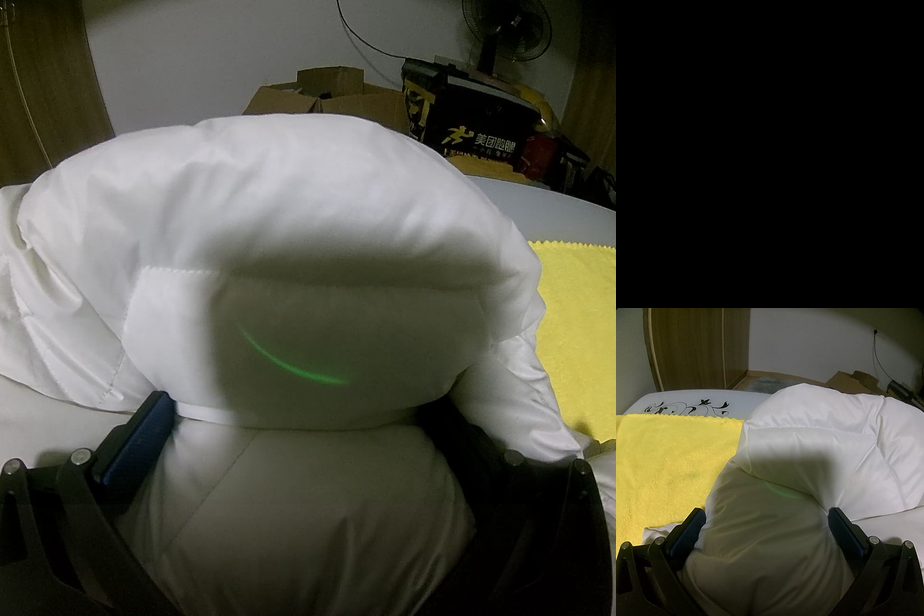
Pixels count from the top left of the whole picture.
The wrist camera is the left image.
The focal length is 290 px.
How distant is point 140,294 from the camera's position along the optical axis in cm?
7.4

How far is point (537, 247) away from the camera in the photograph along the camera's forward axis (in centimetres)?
20.8

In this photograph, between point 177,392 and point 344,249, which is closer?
point 344,249

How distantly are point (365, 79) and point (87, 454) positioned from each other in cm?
150.6

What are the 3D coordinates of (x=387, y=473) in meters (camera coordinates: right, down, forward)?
(0.024, 0.049, 0.074)

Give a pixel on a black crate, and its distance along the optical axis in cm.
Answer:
(475, 128), 82.8 cm

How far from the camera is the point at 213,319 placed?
0.074 meters

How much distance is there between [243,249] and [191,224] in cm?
1.4

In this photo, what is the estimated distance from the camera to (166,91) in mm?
981

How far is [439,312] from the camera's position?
7.7cm

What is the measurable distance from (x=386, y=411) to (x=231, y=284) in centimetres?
6.5

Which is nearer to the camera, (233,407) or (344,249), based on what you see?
(344,249)

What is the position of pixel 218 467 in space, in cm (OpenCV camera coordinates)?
(-2.7, 4.9, 7.7)

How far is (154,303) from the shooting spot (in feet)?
0.243

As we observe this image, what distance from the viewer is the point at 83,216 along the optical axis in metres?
0.060

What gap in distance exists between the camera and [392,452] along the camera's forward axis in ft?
0.270

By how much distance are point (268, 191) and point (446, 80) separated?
1111 millimetres

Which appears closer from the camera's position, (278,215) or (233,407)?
(278,215)
